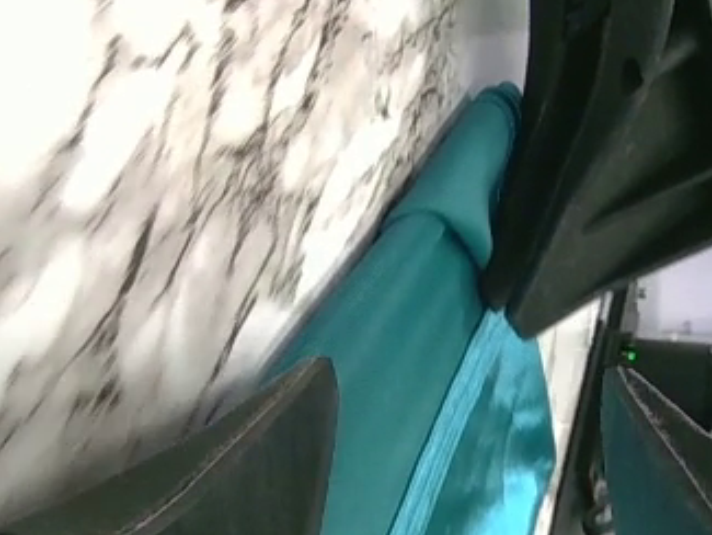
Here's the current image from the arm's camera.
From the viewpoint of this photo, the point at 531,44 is 9.9 in away.
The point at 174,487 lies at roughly 3.7 in from the camera.
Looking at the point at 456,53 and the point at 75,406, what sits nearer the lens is the point at 75,406.
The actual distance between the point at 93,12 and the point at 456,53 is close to 5.6 in.
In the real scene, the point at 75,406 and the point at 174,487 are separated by 1.0 in, point to point.
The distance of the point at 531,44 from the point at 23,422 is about 7.5 in.
